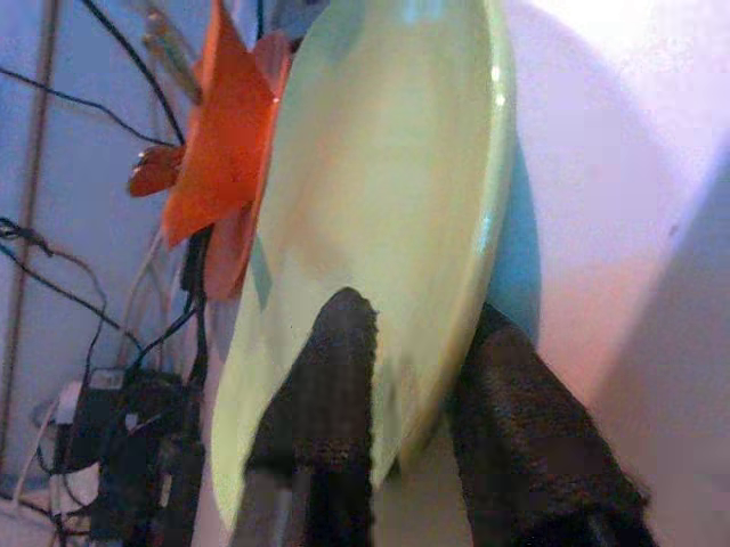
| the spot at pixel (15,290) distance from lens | 20.2 inches |
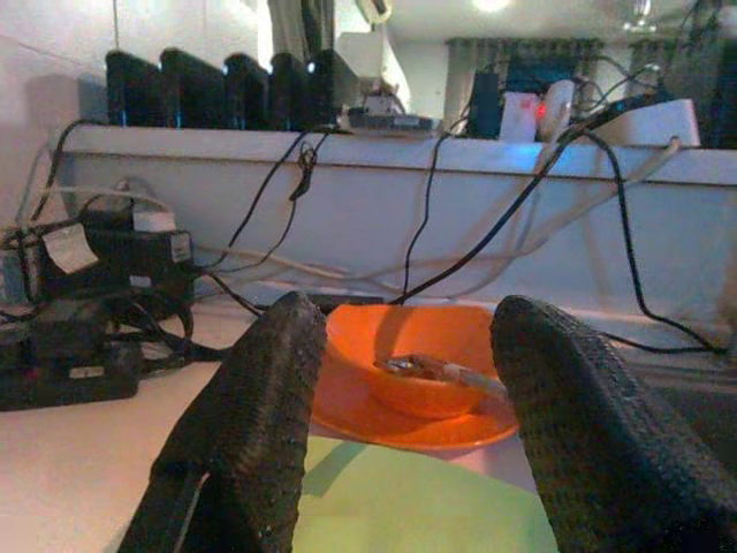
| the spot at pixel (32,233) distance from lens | 21.2 inches |
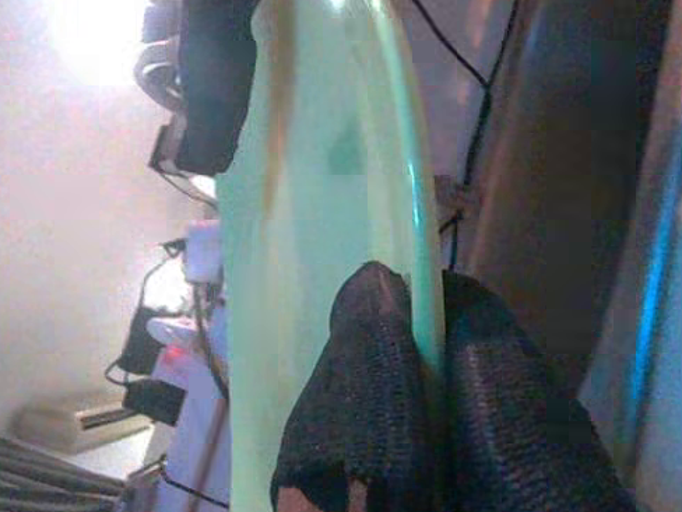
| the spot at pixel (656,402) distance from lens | 5.2 inches |
